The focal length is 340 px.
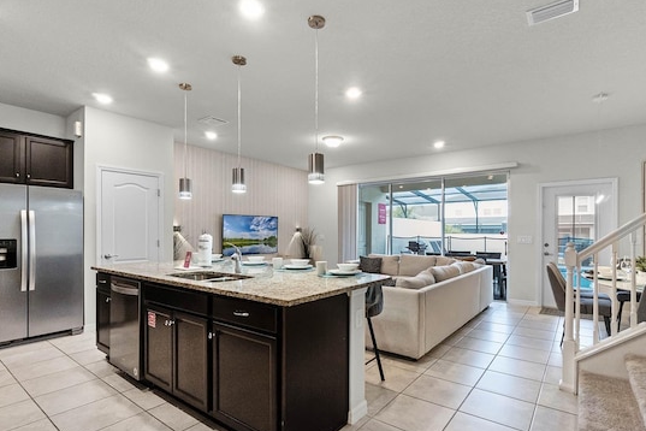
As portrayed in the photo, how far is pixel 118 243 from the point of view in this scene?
4514 millimetres

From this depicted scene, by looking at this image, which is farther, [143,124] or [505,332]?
[143,124]

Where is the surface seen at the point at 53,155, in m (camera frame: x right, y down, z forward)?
(-3.31, -0.72, 4.39)

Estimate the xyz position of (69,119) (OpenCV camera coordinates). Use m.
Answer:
(-3.30, -1.23, 4.66)

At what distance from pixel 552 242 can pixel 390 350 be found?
3750mm

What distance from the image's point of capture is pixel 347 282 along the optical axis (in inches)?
86.0

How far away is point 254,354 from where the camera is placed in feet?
5.99

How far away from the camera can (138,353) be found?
2664 millimetres

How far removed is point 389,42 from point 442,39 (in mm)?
414

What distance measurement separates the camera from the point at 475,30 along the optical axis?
260 cm

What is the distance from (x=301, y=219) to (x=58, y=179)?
4798 millimetres

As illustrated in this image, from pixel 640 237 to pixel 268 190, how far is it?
6.34m

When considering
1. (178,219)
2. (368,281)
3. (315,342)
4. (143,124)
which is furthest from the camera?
(178,219)

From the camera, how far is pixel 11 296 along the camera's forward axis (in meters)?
3.77

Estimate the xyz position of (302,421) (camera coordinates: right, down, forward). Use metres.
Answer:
(-0.11, 1.11, 1.80)

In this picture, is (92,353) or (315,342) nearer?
(315,342)

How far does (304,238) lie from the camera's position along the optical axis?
8.13 metres

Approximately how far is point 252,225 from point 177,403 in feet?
15.3

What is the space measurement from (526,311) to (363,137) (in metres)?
3.70

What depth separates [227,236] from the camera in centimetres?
651

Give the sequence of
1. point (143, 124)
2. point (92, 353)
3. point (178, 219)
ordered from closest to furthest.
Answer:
point (92, 353), point (143, 124), point (178, 219)

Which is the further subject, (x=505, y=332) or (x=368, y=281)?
(x=505, y=332)

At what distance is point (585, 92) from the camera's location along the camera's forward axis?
11.9ft
